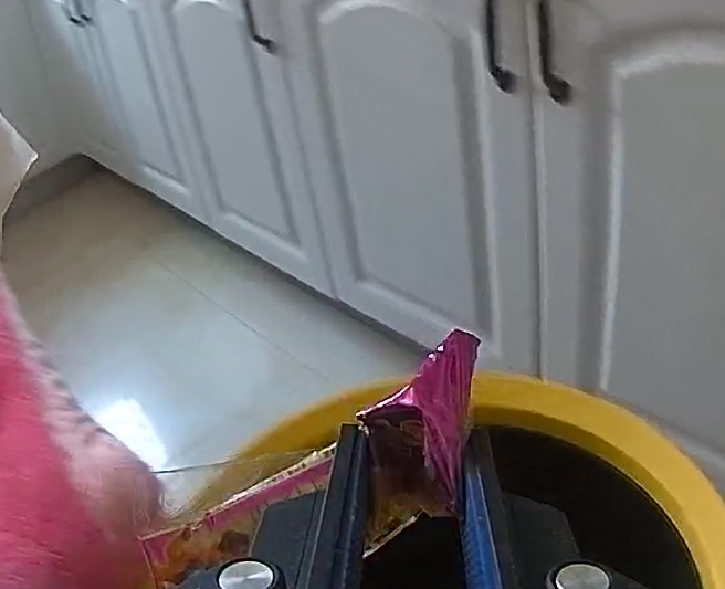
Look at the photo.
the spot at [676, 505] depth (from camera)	277 mm
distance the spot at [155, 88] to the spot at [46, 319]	568 mm
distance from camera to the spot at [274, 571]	75 mm
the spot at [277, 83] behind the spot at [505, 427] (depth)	558 mm
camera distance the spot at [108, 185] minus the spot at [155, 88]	616 mm
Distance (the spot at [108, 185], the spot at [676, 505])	1858 mm
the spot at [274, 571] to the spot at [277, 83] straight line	900 mm
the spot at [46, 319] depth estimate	1403 mm
